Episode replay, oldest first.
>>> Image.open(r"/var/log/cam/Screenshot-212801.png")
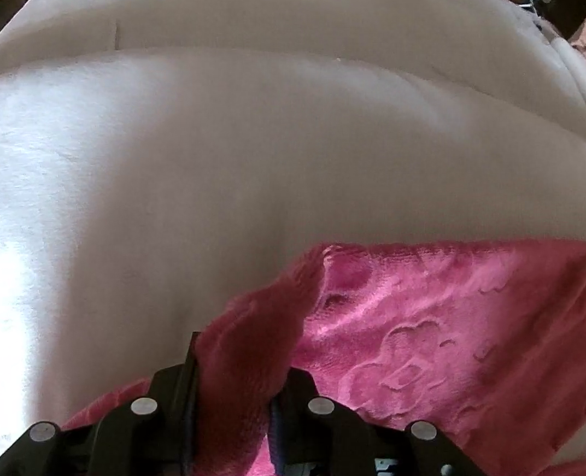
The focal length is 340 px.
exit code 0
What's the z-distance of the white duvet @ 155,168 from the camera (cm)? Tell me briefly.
Maybe 20.4 centimeters.
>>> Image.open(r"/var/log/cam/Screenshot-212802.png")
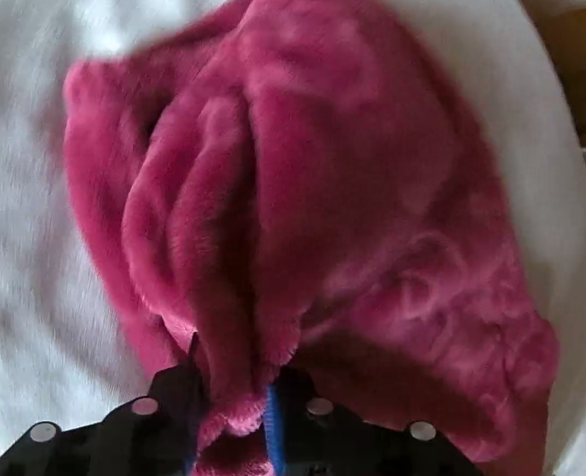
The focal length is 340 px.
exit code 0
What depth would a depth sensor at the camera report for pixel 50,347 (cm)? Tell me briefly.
Around 12.8 centimeters.
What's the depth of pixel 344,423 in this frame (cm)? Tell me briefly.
Maybe 7.5 centimeters.
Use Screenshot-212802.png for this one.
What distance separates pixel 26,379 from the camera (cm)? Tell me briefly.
It's 12.0 centimeters away.
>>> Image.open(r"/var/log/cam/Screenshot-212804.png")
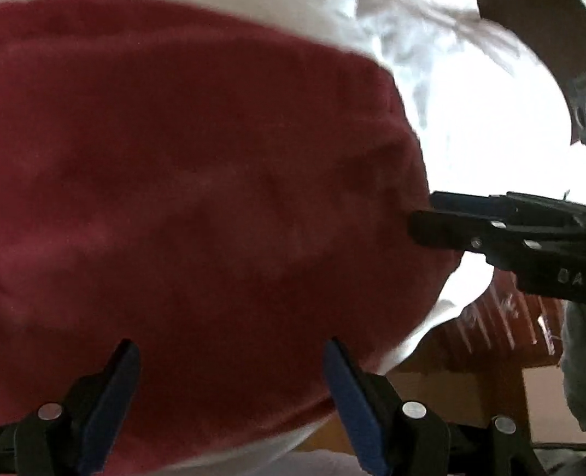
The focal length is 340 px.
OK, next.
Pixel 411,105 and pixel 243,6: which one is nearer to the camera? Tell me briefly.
Pixel 243,6 is nearer the lens.
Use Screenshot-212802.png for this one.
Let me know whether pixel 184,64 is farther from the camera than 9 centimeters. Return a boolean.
True
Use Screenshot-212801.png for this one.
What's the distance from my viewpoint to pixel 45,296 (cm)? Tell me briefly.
The depth is 17.4 centimeters.
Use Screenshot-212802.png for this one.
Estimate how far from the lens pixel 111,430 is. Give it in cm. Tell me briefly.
The depth is 6.1 centimeters.
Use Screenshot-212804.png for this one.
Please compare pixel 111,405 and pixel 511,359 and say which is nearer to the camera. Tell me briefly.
Pixel 111,405 is closer to the camera.
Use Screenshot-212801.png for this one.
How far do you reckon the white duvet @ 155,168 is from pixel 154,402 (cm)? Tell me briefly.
Somewhere around 16.8 centimeters.
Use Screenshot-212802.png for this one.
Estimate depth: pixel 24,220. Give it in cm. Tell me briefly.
13.1 centimeters.
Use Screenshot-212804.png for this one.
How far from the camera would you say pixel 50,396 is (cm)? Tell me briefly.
That's 9.3 centimeters.
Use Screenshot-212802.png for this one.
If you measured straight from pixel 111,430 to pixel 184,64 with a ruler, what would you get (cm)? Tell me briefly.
My estimate is 15.4 centimeters.
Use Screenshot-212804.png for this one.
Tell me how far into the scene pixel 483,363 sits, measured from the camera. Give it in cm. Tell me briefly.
About 105.2 centimeters.
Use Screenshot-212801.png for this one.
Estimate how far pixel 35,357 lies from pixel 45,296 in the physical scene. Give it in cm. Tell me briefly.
Close to 4.3 centimeters.
